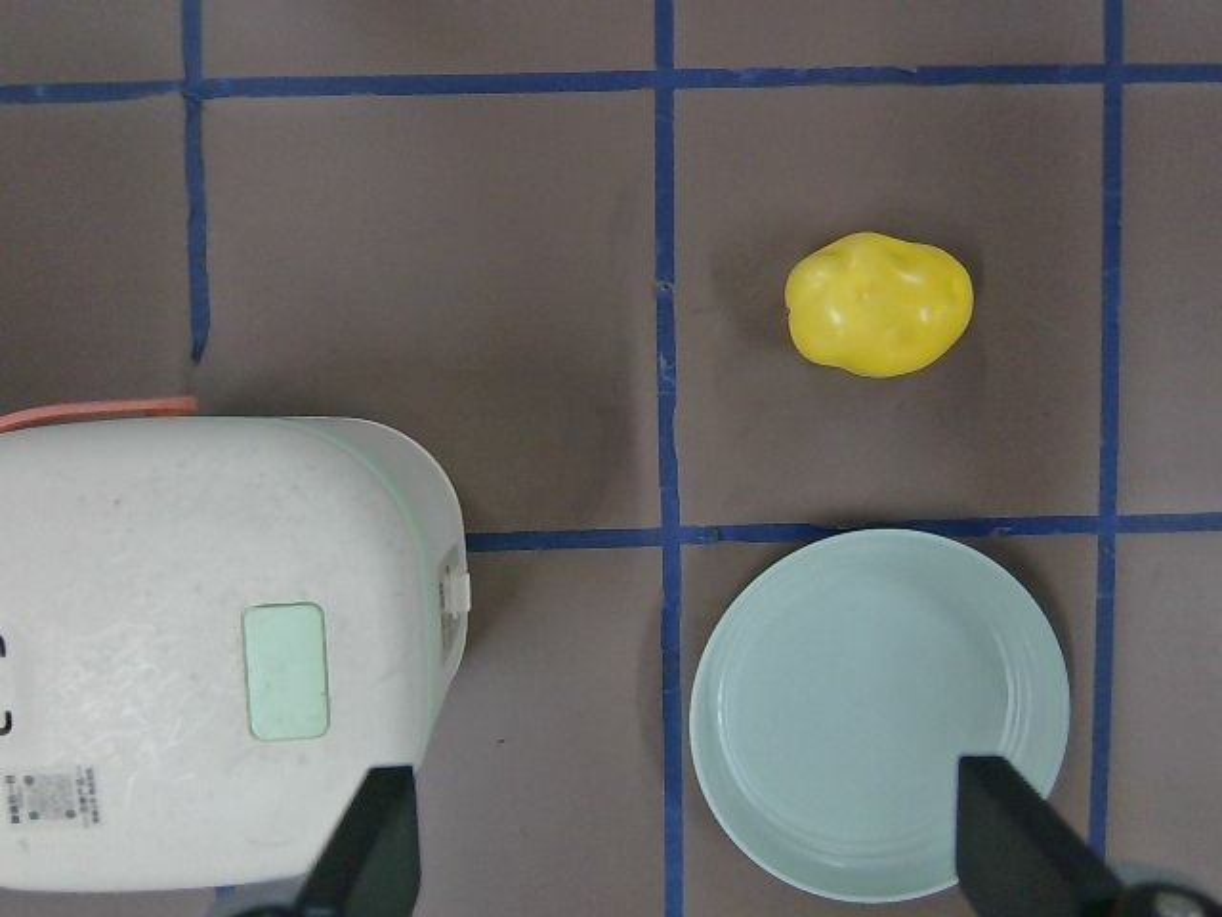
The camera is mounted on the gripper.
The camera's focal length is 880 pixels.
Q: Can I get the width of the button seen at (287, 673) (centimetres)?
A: About 3 centimetres.
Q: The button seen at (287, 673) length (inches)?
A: About 2 inches.
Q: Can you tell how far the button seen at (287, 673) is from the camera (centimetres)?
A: About 29 centimetres.
